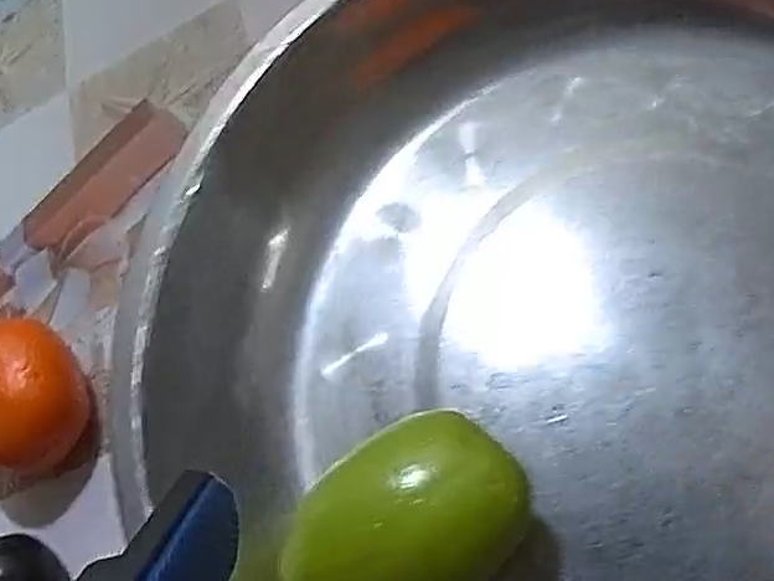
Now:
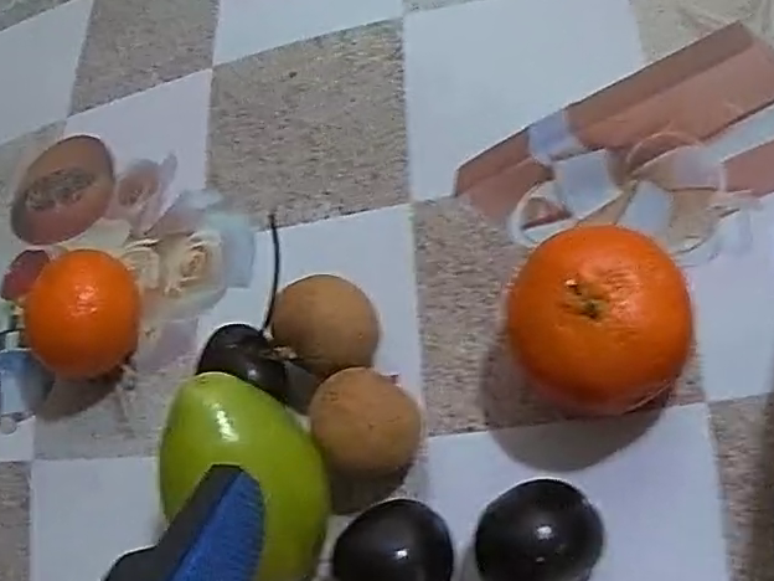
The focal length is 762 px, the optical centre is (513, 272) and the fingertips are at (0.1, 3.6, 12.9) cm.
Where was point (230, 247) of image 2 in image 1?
out of view
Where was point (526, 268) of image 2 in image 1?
out of view
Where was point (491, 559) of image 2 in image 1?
out of view
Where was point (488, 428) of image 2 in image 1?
out of view
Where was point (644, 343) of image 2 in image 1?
[18, 409]
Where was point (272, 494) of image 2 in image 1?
out of view
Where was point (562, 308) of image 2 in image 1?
out of view
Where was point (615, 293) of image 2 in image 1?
out of view
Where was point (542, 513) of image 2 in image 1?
out of view
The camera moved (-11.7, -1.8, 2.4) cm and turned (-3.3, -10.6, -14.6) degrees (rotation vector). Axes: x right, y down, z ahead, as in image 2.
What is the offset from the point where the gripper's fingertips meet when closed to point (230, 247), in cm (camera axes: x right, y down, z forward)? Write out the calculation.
Match in image 1: out of view, so can't triangulate
Estimated depth ≈ 20.7 cm
Right of the camera ≈ -8.1 cm
Down from the camera ≈ -0.7 cm
From the fingertips = (right, down, depth) - fingertips = (-8.1, -0.7, 20.7) - (0.1, 3.6, 12.9) = (-8.2, -4.3, 7.8) cm
Between the fingers? no
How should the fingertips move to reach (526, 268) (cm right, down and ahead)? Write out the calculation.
Match in image 1: out of view, so can't triangulate
Estimated depth ≈ 15.7 cm
Right of the camera = (x - centre x) · depth / focal length = (526 - 513) · 15.7 / 762 = 0.3 cm
Down from the camera = (y - centre y) · depth / focal length = (268 - 272) · 15.7 / 762 = -0.1 cm
From the fingertips = (right, down, depth) - fingertips = (0.3, -0.1, 15.7) - (0.1, 3.6, 12.9) = (0.2, -3.7, 2.8) cm
Between the fingers? no
